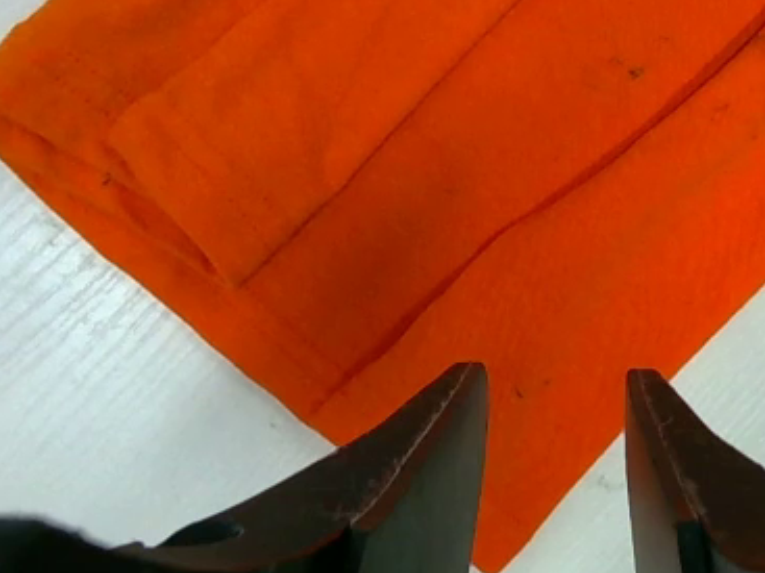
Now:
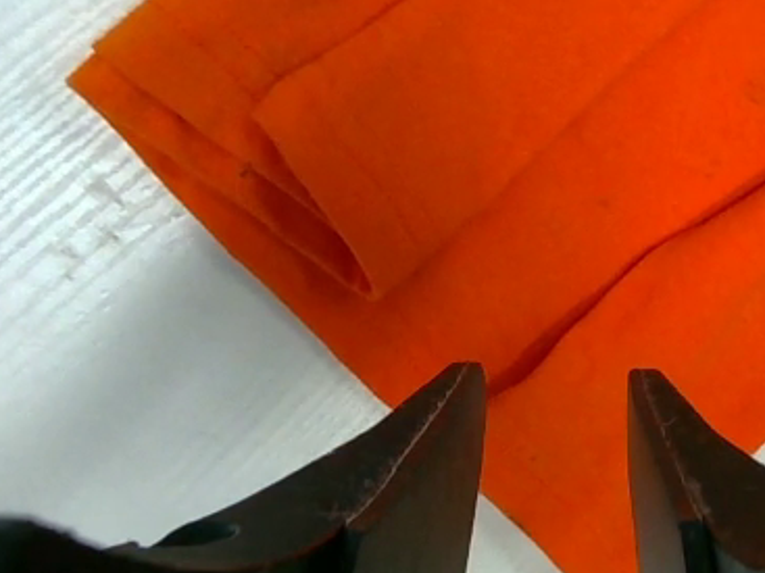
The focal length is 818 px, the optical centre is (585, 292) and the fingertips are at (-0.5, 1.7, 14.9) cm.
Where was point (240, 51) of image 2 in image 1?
[91, 78]
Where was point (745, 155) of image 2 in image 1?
[589, 137]
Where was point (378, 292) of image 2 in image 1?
[232, 280]
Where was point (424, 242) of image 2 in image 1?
[272, 235]
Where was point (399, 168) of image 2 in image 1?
[242, 171]
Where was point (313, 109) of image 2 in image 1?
[157, 129]
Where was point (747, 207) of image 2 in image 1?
[594, 185]
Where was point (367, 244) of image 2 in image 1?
[217, 240]
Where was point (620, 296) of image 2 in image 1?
[474, 275]
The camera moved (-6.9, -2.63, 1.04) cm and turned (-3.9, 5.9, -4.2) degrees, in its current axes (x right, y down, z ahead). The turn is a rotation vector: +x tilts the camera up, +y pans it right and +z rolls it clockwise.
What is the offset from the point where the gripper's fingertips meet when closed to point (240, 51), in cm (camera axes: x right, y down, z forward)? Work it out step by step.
Match in image 1: (91, 78)
Lens distortion: small
Without the rotation = (91, 78) rotated by (3.9, -5.9, 4.2) degrees = (-24, -43)
Shift in x = -24 - 240 = -264 px
Pixels from centre = -24 - 585 = -609 px
Depth = (focal length * move right - pixels from centre * move ahead) / shift = (818 * (-6.9) - (-609) * 1.04) / (-264) = (-5644.2 - (-633.36)) / (-264) = -5010.84 / (-264) = 19.0 cm
Right of the camera = (x - centre x) * depth / focal length = (240 - 585) * 19.0 / 818 = -8.0 cm
Down from the camera = (y - centre y) * depth / focal length = (51 - 292) * 19.0 / 818 = -5.6 cm
From the fingertips = (right, down, depth) - fingertips = (-8.0, -5.6, 19.0) - (-0.5, 1.7, 14.9) = (-7.5, -7.3, 4.1) cm
Between the fingers? no
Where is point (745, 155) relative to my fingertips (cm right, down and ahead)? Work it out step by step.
Match in image 1: (589, 137)
Lens distortion: small
Without the rotation = (589, 137) rotated by (3.9, -5.9, 4.2) degrees = (518, 75)
Shift in x = 518 - 745 = -227 px
Pixels from centre = 518 - 585 = -67 px
Depth = (focal length * move right - pixels from centre * move ahead) / shift = (818 * (-6.9) - (-67) * 1.04) / (-227) = (-5644.2 - (-69.68)) / (-227) = -5574.52 / (-227) = 24.6 cm
Right of the camera = (x - centre x) * depth / focal length = (745 - 585) * 24.6 / 818 = 4.8 cm
Down from the camera = (y - centre y) * depth / focal length = (155 - 292) * 24.6 / 818 = -4.1 cm
From the fingertips = (right, down, depth) - fingertips = (4.8, -4.1, 24.6) - (-0.5, 1.7, 14.9) = (5.3, -5.8, 9.7) cm
Between the fingers? no
